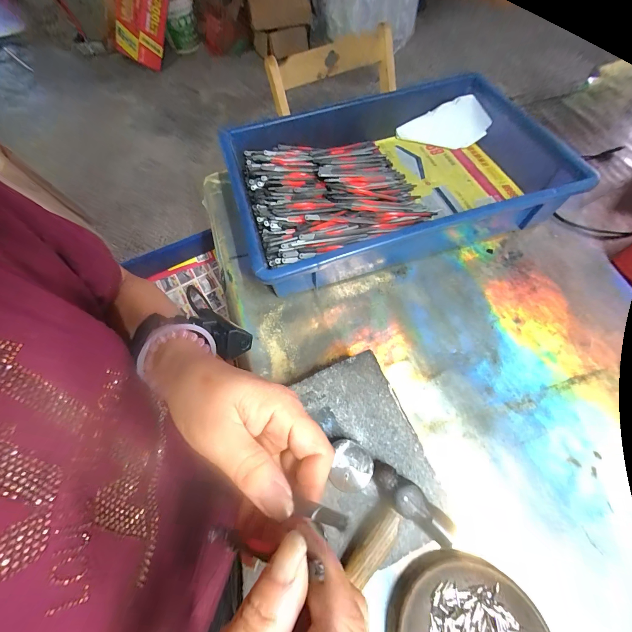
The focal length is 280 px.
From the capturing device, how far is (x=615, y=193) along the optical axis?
420 mm

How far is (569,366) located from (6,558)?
467mm

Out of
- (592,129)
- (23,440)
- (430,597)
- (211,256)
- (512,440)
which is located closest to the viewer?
(23,440)

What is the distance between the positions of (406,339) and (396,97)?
1.342 feet

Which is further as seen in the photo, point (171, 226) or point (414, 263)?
point (171, 226)

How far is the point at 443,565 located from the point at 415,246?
0.33 m

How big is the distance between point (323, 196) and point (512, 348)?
1.010 feet

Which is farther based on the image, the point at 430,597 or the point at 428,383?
the point at 428,383

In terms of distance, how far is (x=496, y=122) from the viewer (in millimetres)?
445

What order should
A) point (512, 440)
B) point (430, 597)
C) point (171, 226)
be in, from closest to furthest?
point (430, 597)
point (512, 440)
point (171, 226)

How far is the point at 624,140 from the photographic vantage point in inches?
18.35

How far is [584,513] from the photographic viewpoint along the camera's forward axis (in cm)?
25.5

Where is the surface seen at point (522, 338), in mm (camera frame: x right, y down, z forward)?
(243, 26, 333)

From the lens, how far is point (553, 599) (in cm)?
23.2

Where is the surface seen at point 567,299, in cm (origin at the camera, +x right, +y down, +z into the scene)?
(31.2, -2.1, 35.1)

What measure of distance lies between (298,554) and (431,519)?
127mm

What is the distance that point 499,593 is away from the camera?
0.23m

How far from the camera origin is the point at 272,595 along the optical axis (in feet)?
0.36

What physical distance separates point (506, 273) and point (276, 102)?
769 millimetres

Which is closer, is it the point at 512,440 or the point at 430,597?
the point at 430,597

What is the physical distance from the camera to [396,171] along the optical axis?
0.45 meters

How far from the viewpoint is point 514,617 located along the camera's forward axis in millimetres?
220

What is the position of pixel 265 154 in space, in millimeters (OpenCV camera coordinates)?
(-80, -256, 448)
